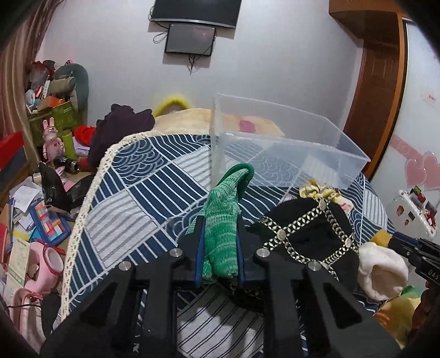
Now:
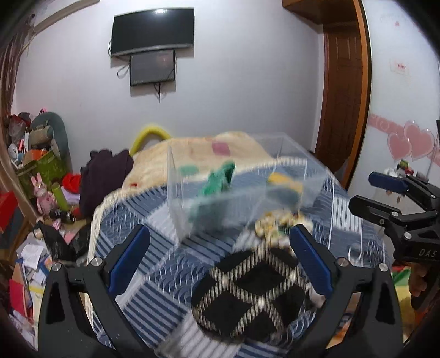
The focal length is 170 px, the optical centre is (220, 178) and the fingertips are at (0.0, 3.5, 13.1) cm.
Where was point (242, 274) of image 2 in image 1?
[300, 225]
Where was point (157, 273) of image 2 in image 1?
[178, 219]
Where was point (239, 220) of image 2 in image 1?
[279, 184]
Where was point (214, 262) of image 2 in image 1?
[258, 217]
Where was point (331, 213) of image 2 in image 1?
[362, 202]
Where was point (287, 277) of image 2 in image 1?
[344, 243]
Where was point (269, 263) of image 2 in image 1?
[329, 219]
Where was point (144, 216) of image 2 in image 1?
[171, 158]
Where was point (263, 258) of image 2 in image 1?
[323, 210]
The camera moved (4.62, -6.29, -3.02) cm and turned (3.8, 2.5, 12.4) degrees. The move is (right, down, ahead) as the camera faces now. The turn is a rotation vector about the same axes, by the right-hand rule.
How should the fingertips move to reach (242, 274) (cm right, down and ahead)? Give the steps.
In image 1: (300, 225)
Lens distortion: too large to triangulate
Depth ~ 15.2 cm
Right of the camera ~ 2.3 cm
Down from the camera ~ 9.8 cm
Offset = (right, down, depth) - fingertips = (2.3, 9.8, 15.2) - (0.0, 3.5, 13.1) = (2.3, 6.3, 2.1) cm
Between the fingers? no
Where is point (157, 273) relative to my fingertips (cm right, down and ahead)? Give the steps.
In image 1: (178, 219)
Lens distortion: too large to triangulate
Depth ~ 19.1 cm
Right of the camera ~ -8.4 cm
Down from the camera ~ 12.7 cm
Offset = (right, down, depth) - fingertips = (-8.4, 12.7, 19.1) - (0.0, 3.5, 13.1) = (-8.4, 9.2, 6.0) cm
Between the fingers? no
